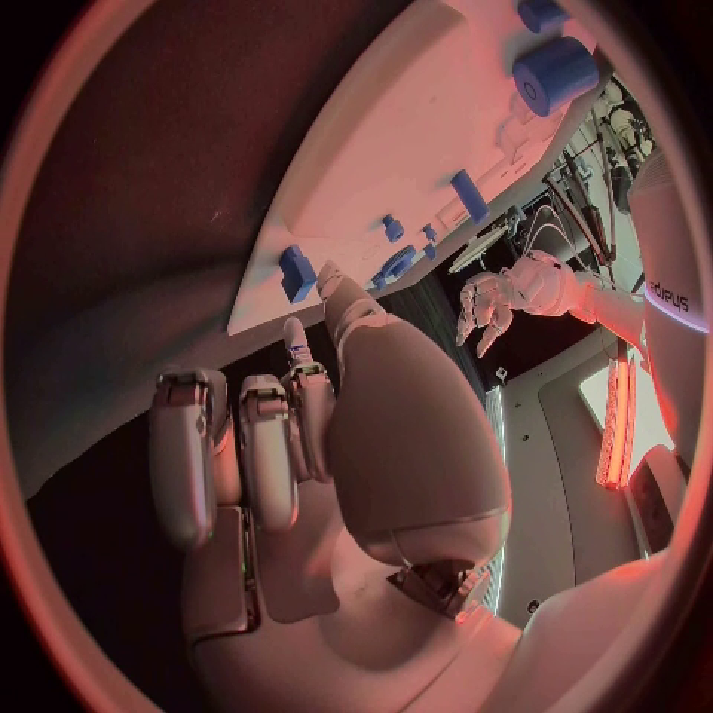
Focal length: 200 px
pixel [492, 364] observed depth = 261 cm
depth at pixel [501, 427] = 199 cm
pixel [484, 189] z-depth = 20 cm
